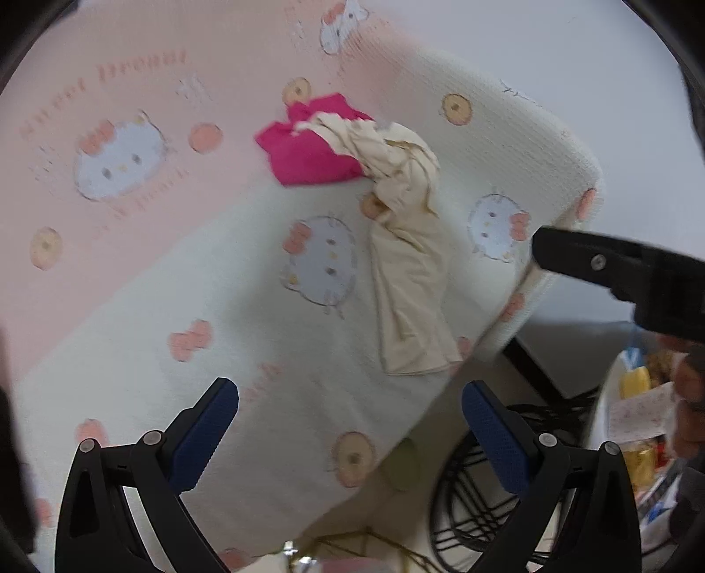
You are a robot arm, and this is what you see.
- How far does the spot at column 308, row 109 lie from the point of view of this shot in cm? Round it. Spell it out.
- forty-two centimetres
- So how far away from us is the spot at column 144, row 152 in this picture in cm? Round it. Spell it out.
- thirty centimetres
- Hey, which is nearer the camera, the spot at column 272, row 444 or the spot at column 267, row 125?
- the spot at column 272, row 444
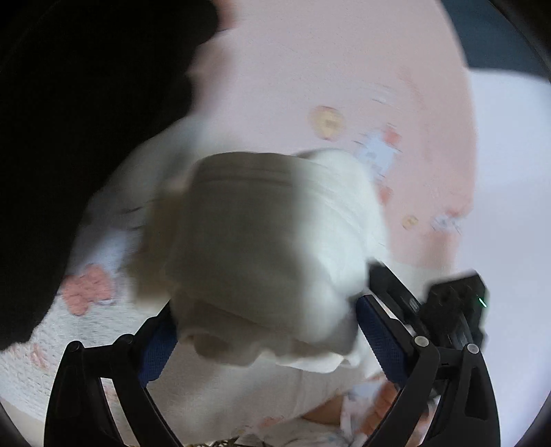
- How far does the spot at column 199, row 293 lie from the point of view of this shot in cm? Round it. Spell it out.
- ten centimetres
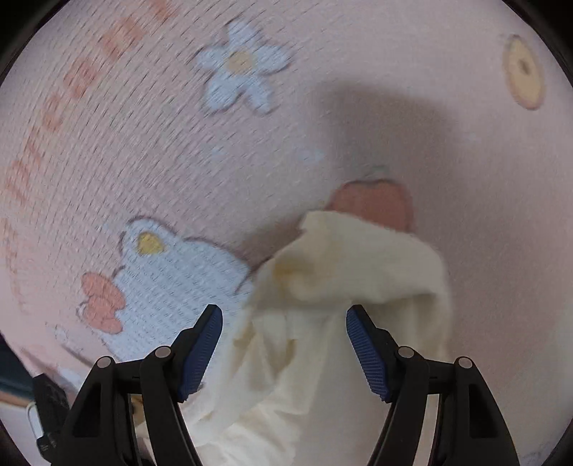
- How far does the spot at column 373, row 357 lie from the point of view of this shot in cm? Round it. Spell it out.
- seven centimetres
